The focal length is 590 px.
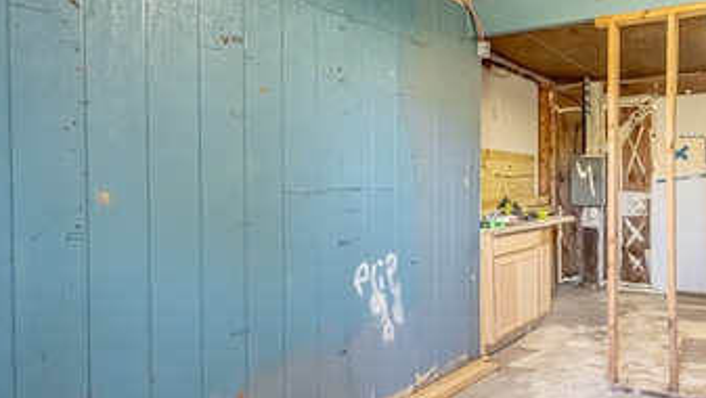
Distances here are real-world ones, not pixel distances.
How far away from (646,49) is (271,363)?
13.6ft

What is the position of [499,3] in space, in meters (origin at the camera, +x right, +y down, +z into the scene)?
(0.95, -1.26, 3.64)

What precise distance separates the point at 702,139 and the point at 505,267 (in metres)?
3.15

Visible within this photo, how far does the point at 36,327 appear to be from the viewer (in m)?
1.76

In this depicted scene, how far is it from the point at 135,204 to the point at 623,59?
4.75 m

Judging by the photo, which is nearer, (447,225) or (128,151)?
(128,151)

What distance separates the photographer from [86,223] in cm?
187

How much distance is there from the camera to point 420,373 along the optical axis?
329 centimetres

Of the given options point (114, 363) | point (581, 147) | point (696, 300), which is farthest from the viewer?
point (581, 147)

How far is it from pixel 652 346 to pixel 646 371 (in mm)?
634

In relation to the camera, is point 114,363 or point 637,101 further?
point 637,101

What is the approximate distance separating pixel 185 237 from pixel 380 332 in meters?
1.24

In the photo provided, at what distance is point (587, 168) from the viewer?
20.1 ft

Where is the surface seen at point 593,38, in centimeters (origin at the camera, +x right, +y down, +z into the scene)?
(191, -127, 439)

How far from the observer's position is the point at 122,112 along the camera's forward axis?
1953mm

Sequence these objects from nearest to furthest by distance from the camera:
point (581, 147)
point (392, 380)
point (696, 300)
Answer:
point (392, 380), point (696, 300), point (581, 147)

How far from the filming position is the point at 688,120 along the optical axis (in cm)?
575

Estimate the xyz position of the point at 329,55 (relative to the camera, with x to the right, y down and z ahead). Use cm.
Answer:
(-9, -65, 268)

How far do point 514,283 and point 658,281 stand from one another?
2.71 metres

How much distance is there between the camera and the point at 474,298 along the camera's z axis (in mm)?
3817

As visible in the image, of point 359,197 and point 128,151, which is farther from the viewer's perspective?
point 359,197

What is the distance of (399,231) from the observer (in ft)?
10.2

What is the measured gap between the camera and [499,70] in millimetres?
5235
